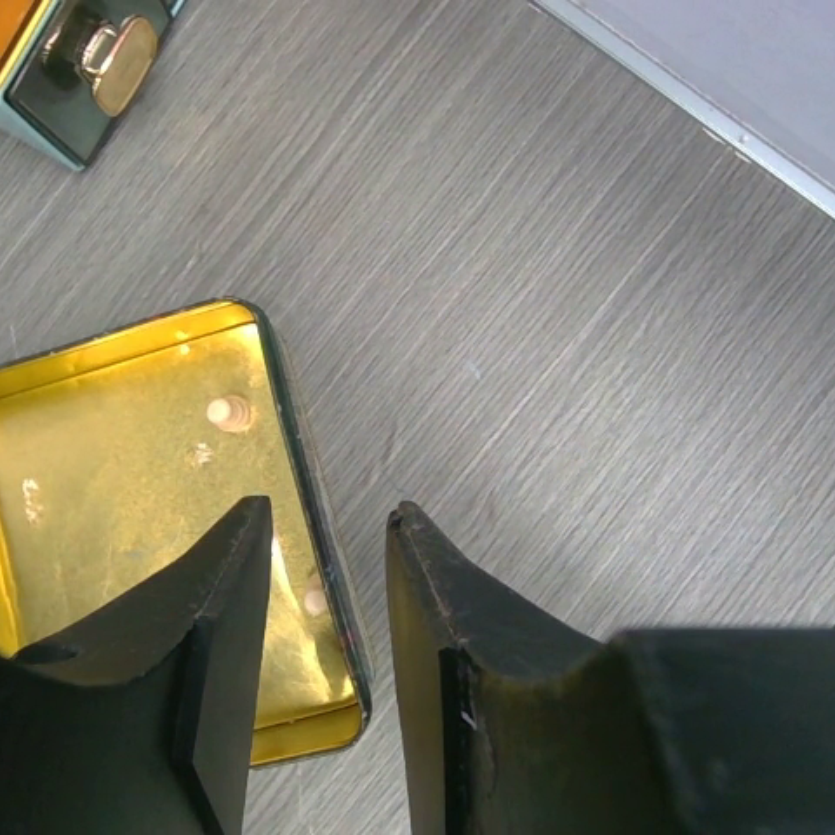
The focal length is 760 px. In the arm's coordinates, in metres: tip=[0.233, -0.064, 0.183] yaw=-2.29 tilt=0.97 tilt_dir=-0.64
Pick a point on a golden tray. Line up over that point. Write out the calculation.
Golden tray: pixel (53, 468)
Where the gripper would land: (380, 504)
Gap right in the picture ≈ -0.145 m
Gap up in the picture ≈ 0.017 m
Picture right, in the arm's axes = (cos(yaw), sin(yaw)) = (cos(-2.29), sin(-2.29)) = (-0.659, -0.752)
Picture up, in the arm's axes = (-sin(yaw), cos(yaw)) = (0.752, -0.659)
Move = gap right × picture right + gap up × picture up = -0.145 × (-0.659, -0.752) + 0.017 × (0.752, -0.659) = (0.108, 0.098) m
Target = tip + move = (0.233, -0.064) + (0.108, 0.098) = (0.341, 0.034) m
Distance to move = √(0.108² + 0.098²) = 0.146 m
Already lined up (within 0.02 m)? 0.146 ≥ 0.02, so no
